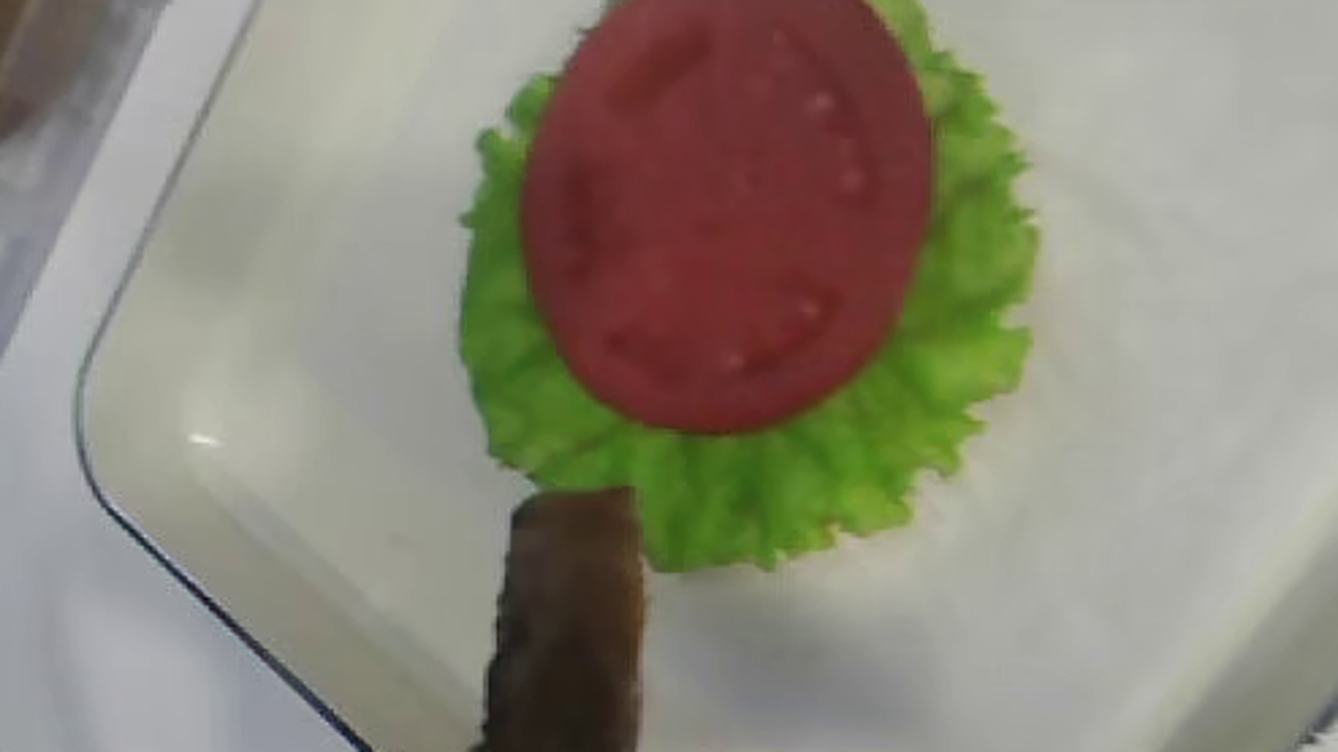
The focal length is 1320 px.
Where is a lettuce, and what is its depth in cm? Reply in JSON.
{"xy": [763, 495], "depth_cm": 24.9}
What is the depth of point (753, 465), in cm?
24.9
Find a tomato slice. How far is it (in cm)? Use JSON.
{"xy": [728, 175], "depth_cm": 24.1}
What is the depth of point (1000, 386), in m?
0.227
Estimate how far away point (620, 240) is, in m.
0.252
